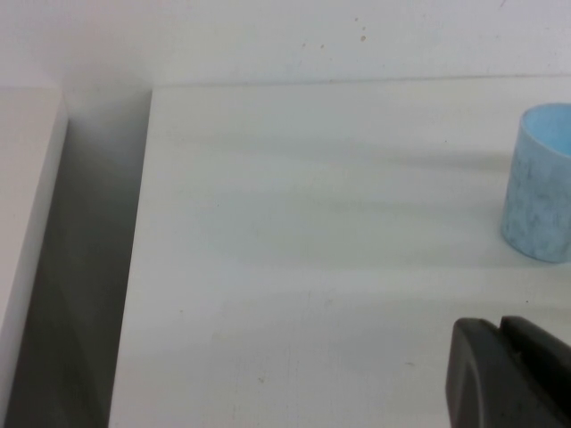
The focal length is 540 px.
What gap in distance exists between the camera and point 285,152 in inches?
19.00

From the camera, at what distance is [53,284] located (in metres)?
0.768

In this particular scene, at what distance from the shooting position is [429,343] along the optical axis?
0.314 meters

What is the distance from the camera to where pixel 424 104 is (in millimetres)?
564

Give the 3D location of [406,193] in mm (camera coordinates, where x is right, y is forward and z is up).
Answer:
(100, 435, 23)

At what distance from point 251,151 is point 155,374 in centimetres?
24.2

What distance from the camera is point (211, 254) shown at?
37.1 centimetres

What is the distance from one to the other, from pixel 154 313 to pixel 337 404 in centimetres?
12.2

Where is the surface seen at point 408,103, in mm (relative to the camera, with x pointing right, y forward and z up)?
(132, 566, 123)

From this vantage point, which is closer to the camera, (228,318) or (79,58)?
(228,318)

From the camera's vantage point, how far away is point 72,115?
2.008ft

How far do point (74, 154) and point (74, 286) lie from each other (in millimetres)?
221

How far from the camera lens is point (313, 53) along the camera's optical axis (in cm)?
59.5

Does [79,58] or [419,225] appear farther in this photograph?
[79,58]

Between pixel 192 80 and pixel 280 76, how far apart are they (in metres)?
0.098

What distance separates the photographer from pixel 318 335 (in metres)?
0.317

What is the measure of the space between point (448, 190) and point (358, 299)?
0.495ft

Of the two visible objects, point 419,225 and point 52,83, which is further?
point 52,83

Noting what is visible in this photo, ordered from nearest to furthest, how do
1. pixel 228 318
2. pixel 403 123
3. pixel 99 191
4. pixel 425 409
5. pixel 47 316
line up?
1. pixel 425 409
2. pixel 228 318
3. pixel 403 123
4. pixel 99 191
5. pixel 47 316

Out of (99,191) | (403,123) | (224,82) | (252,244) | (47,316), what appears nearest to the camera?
(252,244)

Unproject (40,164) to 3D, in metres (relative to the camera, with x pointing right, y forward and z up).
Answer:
(-0.205, 0.462, 0.048)

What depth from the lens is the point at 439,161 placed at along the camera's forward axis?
0.475m

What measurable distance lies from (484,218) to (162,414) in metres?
0.272
